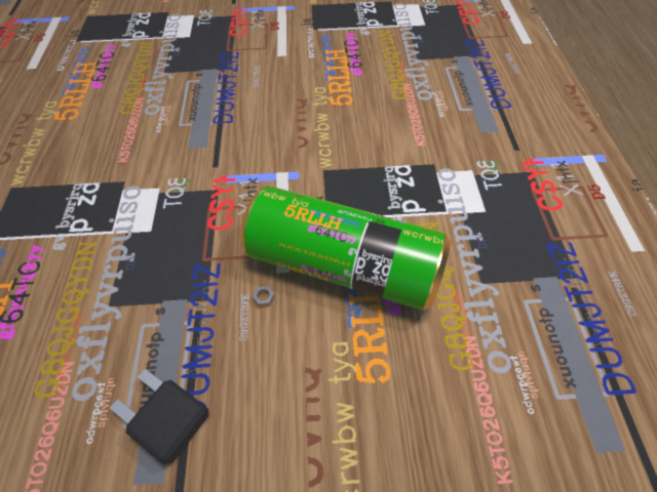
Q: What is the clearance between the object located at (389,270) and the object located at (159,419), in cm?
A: 9.2
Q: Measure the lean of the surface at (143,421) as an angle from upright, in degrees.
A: 90
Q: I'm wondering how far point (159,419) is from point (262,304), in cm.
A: 9.3
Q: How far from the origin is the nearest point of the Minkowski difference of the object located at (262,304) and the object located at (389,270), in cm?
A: 1.5
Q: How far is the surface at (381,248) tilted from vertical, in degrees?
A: 69
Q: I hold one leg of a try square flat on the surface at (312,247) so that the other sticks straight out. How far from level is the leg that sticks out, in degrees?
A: 44
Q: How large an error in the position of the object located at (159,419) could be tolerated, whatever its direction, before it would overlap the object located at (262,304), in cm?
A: 7.0
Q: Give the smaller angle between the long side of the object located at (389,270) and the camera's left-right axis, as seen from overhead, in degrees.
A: 20
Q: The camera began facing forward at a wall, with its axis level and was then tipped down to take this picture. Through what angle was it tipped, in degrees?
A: 57
